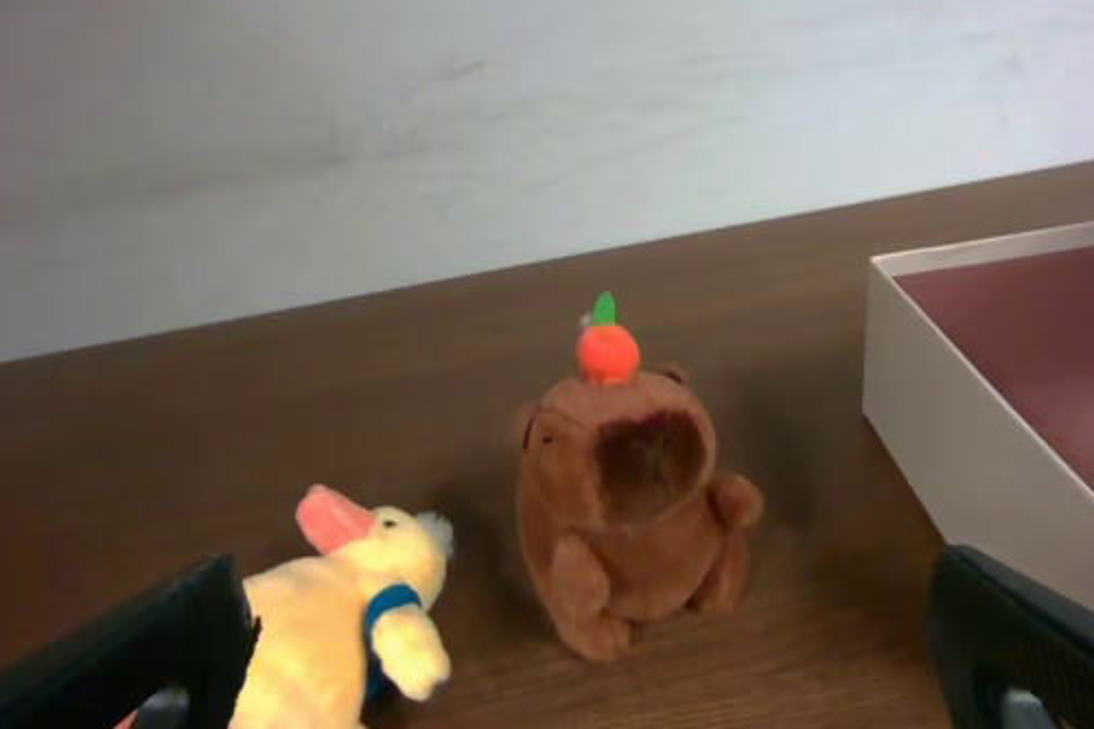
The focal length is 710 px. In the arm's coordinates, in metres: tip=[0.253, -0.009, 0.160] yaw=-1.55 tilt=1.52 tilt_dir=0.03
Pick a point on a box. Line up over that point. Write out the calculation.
Box: at (1081, 344)
Going straight down, the gripper lands: below the picture
Gap right in the picture: about 0.232 m
Gap up in the picture: about 0.249 m
Picture right, in the arm's axes = (cos(yaw), sin(yaw)) = (cos(-1.55), sin(-1.55)) = (0.021, -1.000)
Picture up, in the arm's axes = (-sin(yaw), cos(yaw)) = (1.000, 0.021)
Move = gap right * picture right + gap up * picture up = 0.232 * (0.021, -1.000) + 0.249 * (1.000, 0.021) = (0.254, -0.227) m
Target = tip + move = (0.253, -0.009) + (0.254, -0.227) = (0.507, -0.236) m
Distance to move = sqrt(0.254^2 + (-0.227)^2) = 0.341 m
Lined up before the move (within 0.02 m)? 0.341 >= 0.02, so no
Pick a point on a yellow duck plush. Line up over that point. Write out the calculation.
Yellow duck plush: at (342, 600)
Going straight down, the gripper lands: below the picture
Gap right in the picture: about -0.113 m
Gap up in the picture: about 0.113 m
Picture right, in the arm's axes = (cos(yaw), sin(yaw)) = (cos(-1.55), sin(-1.55)) = (0.021, -1.000)
Picture up, in the arm's axes = (-sin(yaw), cos(yaw)) = (1.000, 0.021)
Move = gap right * picture right + gap up * picture up = -0.113 * (0.021, -1.000) + 0.113 * (1.000, 0.021) = (0.111, 0.115) m
Target = tip + move = (0.253, -0.009) + (0.111, 0.115) = (0.364, 0.106) m
Distance to move = sqrt(0.111^2 + 0.115^2) = 0.160 m
Lined up before the move (within 0.02 m)? 0.160 >= 0.02, so no
